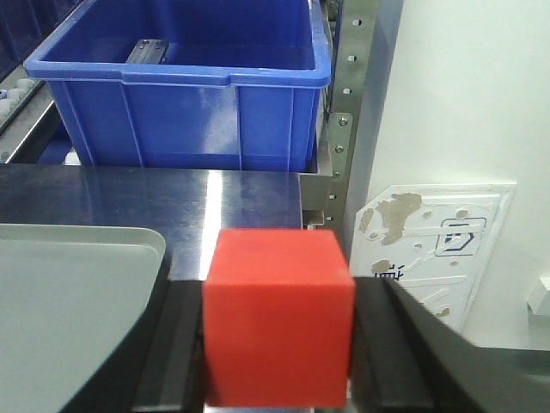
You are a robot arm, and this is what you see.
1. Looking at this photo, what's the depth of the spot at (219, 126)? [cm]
53.4cm
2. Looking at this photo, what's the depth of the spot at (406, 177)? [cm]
81.6cm
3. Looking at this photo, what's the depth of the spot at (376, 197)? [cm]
83.1cm
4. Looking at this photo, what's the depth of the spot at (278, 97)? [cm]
50.3cm
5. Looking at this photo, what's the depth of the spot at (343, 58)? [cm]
62.3cm
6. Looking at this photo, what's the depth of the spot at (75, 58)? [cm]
56.8cm
